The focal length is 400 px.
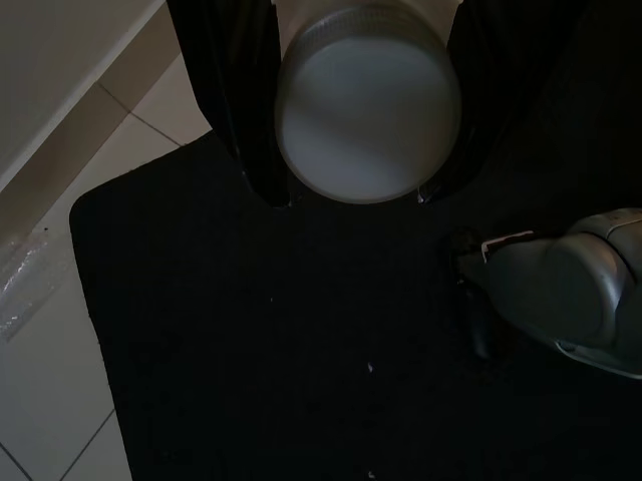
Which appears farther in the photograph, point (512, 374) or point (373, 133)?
point (512, 374)

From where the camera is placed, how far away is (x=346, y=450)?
521 mm

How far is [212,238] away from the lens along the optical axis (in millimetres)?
625

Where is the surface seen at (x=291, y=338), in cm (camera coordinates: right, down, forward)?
(-4.1, 12.9, 56.7)

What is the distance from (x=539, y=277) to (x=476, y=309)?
10.68 inches

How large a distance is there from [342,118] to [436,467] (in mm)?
543

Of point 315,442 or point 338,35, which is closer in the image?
point 338,35

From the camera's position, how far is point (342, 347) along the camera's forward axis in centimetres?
55.3

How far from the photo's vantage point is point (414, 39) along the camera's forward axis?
0.227 feet

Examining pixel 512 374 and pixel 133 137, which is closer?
pixel 512 374

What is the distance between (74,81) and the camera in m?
0.605

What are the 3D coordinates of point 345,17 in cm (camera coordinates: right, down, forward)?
(0.5, -4.2, 7.1)

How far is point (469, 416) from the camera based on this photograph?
508mm

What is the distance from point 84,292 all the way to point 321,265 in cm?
39.8

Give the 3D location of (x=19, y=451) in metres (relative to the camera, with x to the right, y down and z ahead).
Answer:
(-0.469, 0.317, 0.613)

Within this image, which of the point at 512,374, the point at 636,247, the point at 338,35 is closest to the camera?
the point at 338,35

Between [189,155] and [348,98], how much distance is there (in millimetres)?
664

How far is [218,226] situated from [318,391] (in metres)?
0.293

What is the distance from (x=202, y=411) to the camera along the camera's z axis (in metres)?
0.562

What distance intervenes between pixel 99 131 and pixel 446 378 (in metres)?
0.707

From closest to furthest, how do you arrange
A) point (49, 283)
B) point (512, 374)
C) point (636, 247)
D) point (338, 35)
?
point (338, 35), point (636, 247), point (512, 374), point (49, 283)

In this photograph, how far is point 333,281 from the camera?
57.6cm

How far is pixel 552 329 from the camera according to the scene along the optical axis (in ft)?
0.921
